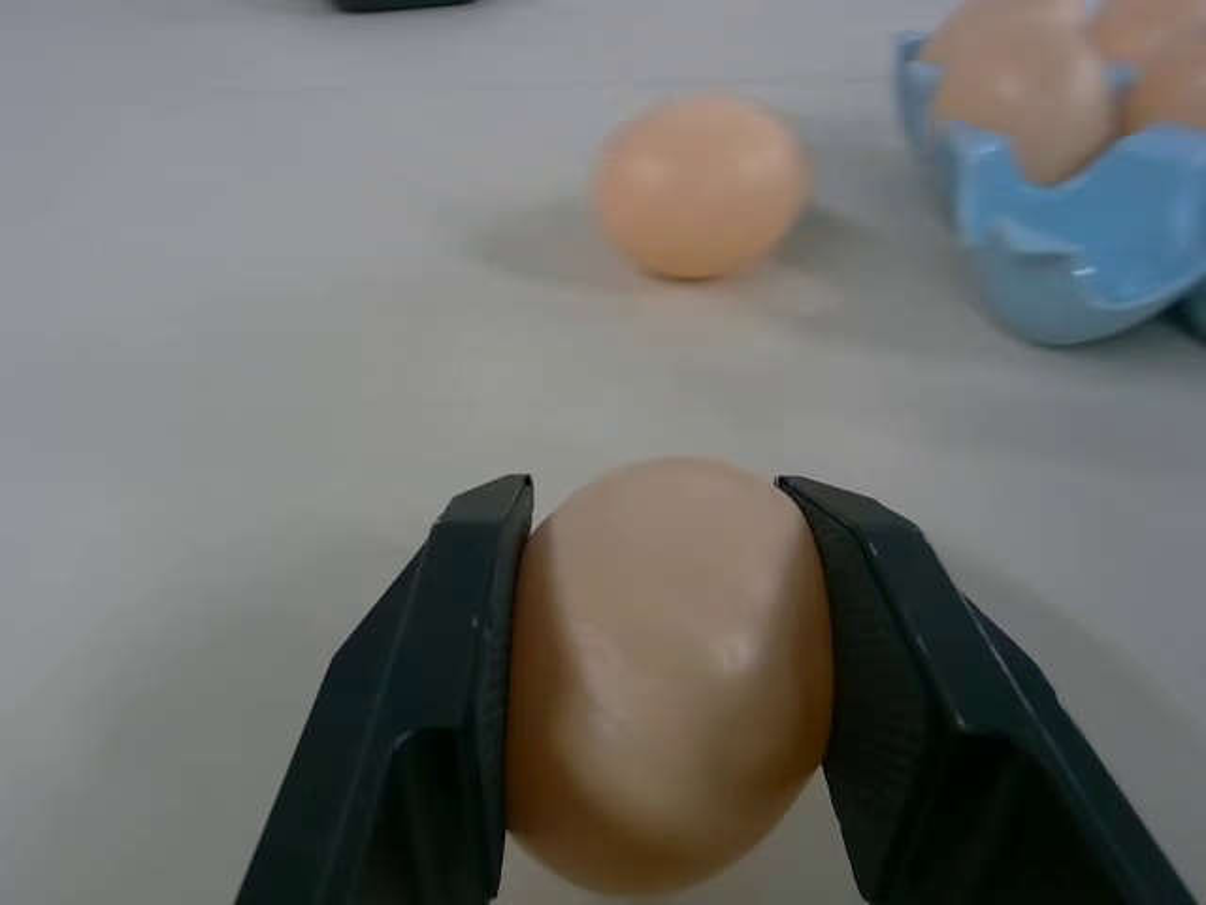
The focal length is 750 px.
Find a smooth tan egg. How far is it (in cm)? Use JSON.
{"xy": [701, 183], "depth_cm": 16.0}
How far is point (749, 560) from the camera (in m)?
0.08
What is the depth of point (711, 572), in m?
0.08
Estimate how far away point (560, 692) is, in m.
0.07
